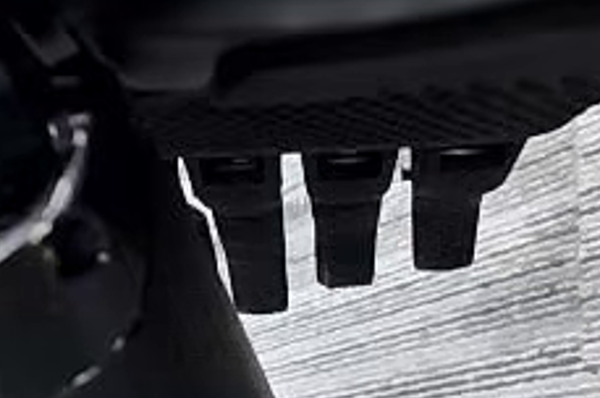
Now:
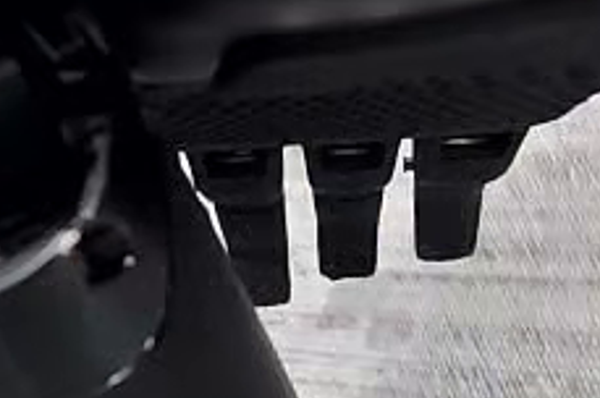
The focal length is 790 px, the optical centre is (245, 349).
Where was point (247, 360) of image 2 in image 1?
on the gripper
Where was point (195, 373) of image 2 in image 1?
on the gripper
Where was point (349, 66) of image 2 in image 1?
on the gripper
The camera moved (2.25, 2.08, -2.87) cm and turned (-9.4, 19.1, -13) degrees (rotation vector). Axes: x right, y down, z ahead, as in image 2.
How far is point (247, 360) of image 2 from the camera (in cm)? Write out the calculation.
Match in image 1: it moves with the camera, so can't triangulate
Depth: about 7.6 cm
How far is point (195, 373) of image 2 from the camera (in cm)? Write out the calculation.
Match in image 1: it moves with the camera, so can't triangulate
Depth: about 7.0 cm
